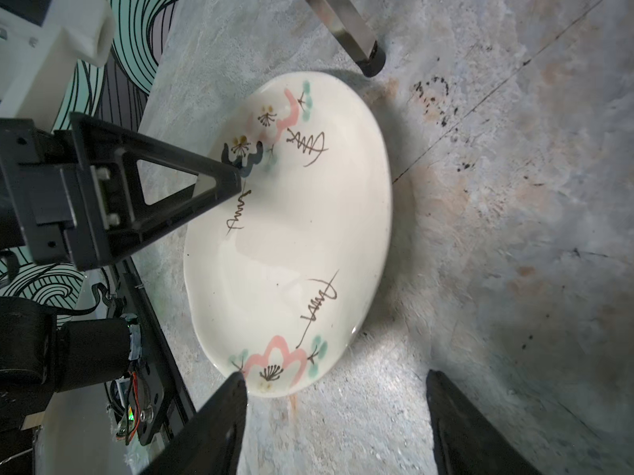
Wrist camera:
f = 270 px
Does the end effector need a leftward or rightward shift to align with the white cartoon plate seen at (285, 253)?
Should be left.
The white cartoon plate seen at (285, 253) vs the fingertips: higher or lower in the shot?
The white cartoon plate seen at (285, 253) is higher in the shot.
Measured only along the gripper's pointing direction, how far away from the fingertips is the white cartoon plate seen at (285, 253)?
About 9.7 cm.
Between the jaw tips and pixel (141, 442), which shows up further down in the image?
In the image, pixel (141, 442) appears further down.
